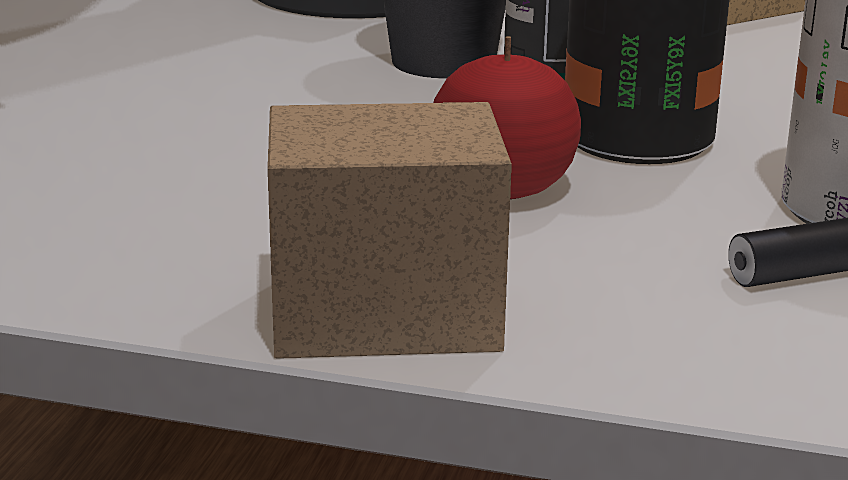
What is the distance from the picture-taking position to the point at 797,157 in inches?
24.21

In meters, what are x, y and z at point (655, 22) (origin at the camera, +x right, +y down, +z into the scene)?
(0.103, -0.097, 0.649)

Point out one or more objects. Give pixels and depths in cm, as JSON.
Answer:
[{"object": "box", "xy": [387, 229], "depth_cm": 49.3}]

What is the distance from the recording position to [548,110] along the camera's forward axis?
61.0 centimetres

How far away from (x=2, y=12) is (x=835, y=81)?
0.534m

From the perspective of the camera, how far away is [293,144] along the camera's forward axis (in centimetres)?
49.8

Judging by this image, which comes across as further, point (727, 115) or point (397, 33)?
point (397, 33)

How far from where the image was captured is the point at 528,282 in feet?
1.864

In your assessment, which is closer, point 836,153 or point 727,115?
point 836,153

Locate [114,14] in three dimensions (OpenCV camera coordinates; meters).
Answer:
(-0.191, -0.139, 0.897)

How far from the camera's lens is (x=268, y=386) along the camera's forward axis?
1.670ft

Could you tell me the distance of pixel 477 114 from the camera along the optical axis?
0.528 meters

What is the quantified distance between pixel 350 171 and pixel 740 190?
0.787 ft

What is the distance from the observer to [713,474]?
477 millimetres

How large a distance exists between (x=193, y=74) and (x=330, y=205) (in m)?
0.330

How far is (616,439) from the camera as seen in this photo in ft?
1.580

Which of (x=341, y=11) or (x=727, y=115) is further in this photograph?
(x=341, y=11)

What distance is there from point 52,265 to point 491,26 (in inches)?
12.12
